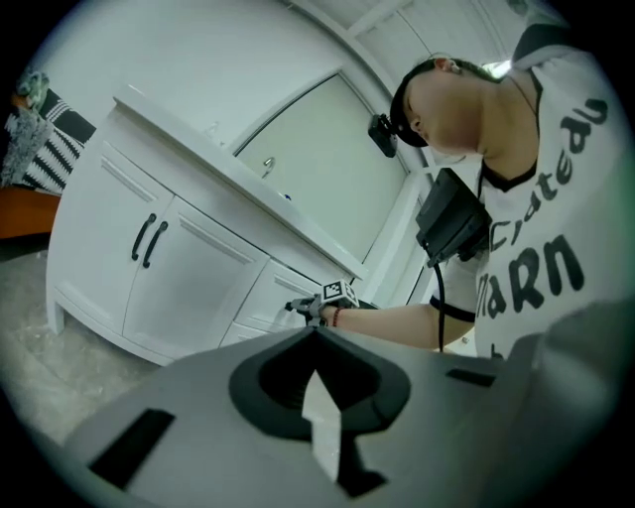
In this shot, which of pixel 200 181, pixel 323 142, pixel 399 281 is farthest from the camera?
pixel 399 281

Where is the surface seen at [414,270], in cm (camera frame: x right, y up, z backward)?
(157.5, -25.4, -213.5)

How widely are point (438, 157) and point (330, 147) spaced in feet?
5.561

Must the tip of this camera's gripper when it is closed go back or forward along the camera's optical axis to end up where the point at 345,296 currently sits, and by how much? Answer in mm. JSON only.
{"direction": "forward", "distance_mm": 239}

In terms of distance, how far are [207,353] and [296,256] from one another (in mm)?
395

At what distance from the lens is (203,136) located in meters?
0.227

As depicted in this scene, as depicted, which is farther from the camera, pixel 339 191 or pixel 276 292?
pixel 339 191

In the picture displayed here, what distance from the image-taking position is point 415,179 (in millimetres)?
1679

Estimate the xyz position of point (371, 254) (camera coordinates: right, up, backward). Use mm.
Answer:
(631, 0, -1629)

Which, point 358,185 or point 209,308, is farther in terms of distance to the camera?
point 358,185

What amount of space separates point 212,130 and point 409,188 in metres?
2.104

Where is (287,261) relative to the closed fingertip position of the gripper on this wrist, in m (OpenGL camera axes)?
(-0.093, 0.033, -0.332)

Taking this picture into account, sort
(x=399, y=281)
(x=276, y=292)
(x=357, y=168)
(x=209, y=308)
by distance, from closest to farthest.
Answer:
(x=209, y=308) → (x=276, y=292) → (x=357, y=168) → (x=399, y=281)

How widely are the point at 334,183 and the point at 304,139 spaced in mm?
446

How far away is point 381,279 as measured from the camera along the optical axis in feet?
5.185

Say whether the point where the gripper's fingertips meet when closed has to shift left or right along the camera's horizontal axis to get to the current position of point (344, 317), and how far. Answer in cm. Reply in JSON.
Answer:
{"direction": "right", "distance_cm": 5.8}

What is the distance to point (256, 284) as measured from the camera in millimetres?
406

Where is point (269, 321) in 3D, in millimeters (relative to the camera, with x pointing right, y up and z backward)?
(-150, -220, -452)

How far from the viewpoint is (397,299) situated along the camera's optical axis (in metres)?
2.112

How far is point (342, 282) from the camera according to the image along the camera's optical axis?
38.7cm

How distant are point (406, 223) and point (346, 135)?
47.79 inches

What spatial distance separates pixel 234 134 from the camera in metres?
0.624

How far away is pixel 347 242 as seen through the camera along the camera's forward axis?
1.458 meters

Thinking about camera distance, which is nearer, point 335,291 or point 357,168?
point 335,291

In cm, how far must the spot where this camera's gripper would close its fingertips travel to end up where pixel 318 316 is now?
26.3

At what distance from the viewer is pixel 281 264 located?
0.436m

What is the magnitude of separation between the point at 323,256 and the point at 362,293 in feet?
3.761
